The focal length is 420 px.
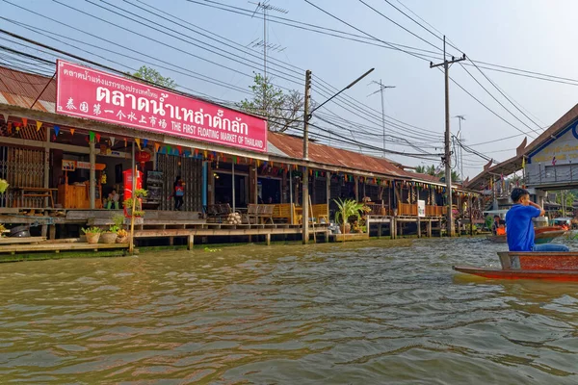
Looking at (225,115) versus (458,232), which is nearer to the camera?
(225,115)

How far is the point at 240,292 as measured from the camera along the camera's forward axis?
5.85m

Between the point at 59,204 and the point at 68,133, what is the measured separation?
2.27 metres

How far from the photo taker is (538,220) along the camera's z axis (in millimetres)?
18766

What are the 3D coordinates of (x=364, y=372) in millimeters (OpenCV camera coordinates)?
(527, 1253, 2904)

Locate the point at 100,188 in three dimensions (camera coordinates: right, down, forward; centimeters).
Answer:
(-635, -15, 1405)

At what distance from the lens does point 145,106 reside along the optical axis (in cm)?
1148

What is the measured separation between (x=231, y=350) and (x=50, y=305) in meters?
2.91

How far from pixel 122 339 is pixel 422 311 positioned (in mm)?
3117

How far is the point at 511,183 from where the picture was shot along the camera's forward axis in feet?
130

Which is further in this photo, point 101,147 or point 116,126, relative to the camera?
point 101,147

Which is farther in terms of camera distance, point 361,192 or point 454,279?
point 361,192

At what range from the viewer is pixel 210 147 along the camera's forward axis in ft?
41.2

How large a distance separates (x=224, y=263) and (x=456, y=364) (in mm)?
7074

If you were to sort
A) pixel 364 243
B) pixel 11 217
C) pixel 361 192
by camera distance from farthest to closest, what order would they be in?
pixel 361 192 > pixel 364 243 > pixel 11 217

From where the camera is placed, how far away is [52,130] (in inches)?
520

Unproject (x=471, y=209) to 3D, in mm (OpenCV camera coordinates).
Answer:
(12808, 1183, 29219)

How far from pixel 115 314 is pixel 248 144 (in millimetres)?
10038

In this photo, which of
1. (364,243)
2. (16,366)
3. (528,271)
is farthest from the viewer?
(364,243)

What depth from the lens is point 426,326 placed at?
4020 millimetres

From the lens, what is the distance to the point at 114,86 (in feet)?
35.2

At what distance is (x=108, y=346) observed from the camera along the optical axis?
345 centimetres

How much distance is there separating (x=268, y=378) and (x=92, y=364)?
1.33 metres
